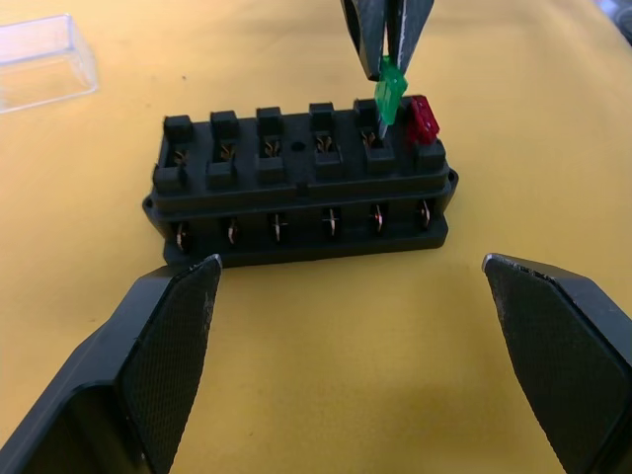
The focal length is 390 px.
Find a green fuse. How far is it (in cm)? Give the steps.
Pixel: (391, 86)
Opposite edges: (383, 120), (396, 66)
Span in pixels = sqrt((396 - 383)^2 + (120 - 66)^2) = 56 px
True span ≈ 1.5 cm
Depth = focal length * true span / span in pixels = 390 * 1.5 / 56 = 10.4 cm
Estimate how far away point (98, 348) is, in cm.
6.1
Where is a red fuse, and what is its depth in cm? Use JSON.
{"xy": [422, 128], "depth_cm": 11.2}
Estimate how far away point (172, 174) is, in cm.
11.0
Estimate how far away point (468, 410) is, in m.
0.093
